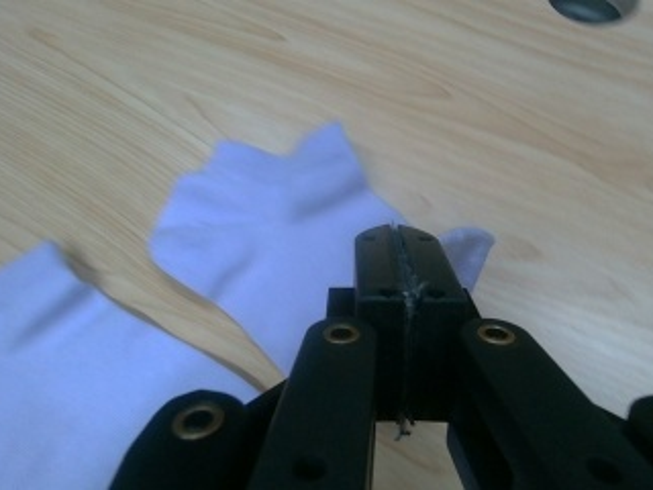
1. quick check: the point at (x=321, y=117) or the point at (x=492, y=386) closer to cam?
the point at (x=492, y=386)
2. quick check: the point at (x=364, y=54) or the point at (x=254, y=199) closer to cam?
the point at (x=254, y=199)
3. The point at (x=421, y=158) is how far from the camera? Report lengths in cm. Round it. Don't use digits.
twenty-one centimetres
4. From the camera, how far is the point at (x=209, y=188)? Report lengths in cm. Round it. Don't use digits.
twenty centimetres
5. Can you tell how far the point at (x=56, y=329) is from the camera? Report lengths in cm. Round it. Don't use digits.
nineteen centimetres
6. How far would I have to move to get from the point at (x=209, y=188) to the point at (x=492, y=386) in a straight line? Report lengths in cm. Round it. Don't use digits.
seventeen centimetres
